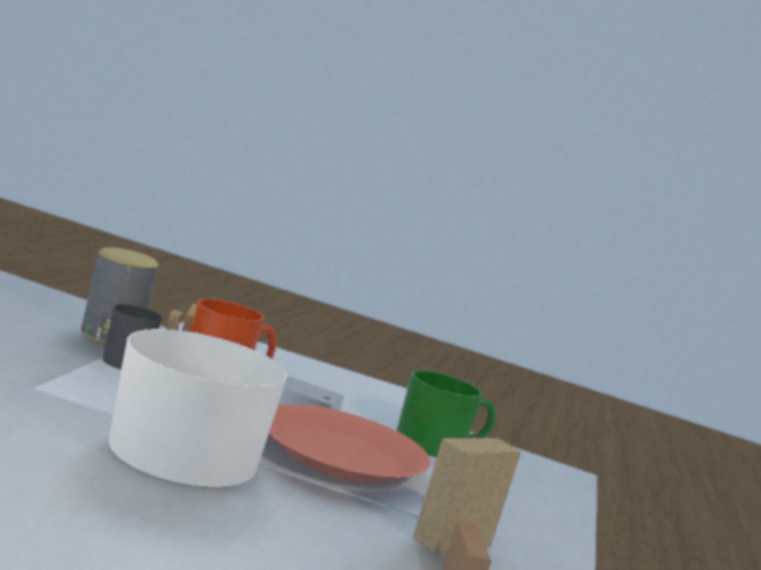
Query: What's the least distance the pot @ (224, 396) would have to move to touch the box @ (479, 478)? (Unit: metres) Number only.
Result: 0.15
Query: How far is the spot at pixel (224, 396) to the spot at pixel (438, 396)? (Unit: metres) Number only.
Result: 0.34
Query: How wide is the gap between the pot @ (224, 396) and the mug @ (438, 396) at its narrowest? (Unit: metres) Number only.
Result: 0.23
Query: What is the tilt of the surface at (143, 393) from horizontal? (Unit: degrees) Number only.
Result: 87
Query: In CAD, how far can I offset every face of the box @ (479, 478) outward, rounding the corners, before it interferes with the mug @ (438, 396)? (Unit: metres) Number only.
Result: 0.19
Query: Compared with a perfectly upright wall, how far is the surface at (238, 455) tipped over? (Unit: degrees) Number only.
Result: 3
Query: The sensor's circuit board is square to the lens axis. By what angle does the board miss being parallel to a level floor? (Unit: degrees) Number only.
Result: 81
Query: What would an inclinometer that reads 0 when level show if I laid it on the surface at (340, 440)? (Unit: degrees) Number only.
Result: 1
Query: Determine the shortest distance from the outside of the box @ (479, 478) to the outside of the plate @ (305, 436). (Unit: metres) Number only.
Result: 0.07
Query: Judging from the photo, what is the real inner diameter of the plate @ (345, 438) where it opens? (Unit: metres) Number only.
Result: 0.18
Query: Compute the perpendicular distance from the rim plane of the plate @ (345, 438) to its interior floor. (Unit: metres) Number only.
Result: 0.02
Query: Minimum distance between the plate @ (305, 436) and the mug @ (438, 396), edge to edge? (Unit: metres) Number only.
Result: 0.03
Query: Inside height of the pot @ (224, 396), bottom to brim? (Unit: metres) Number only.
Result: 0.09
